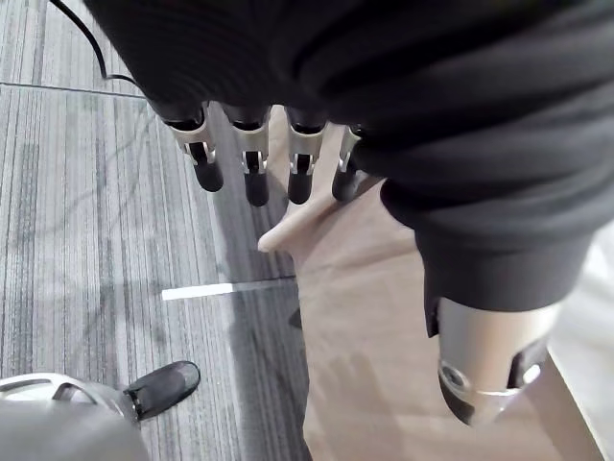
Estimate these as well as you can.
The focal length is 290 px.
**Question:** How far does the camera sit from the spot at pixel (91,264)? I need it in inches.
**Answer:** about 21.6 in

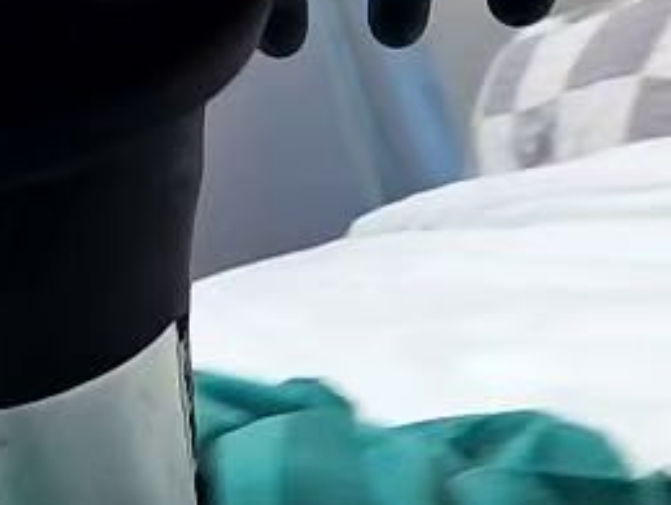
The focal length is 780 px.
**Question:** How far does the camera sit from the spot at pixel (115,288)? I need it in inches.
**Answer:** about 2.4 in

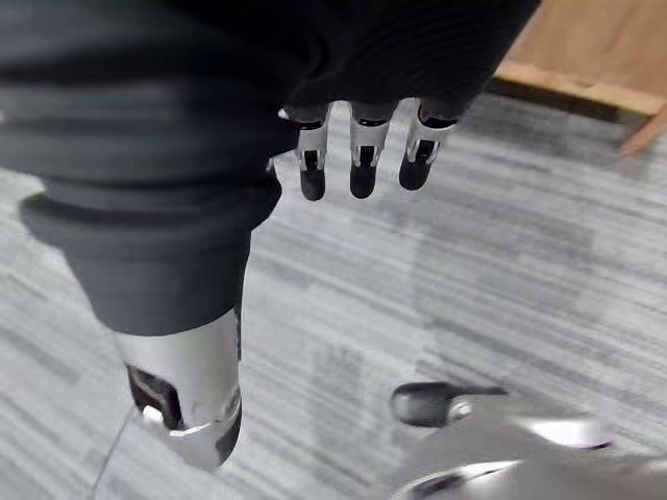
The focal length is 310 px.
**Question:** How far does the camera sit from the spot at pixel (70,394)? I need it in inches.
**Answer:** about 24.1 in

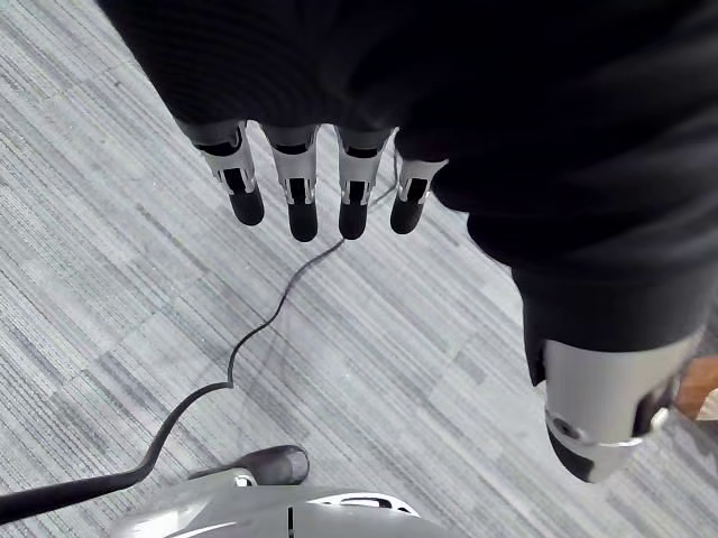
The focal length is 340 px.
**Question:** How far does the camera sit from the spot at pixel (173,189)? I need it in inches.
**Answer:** about 25.1 in

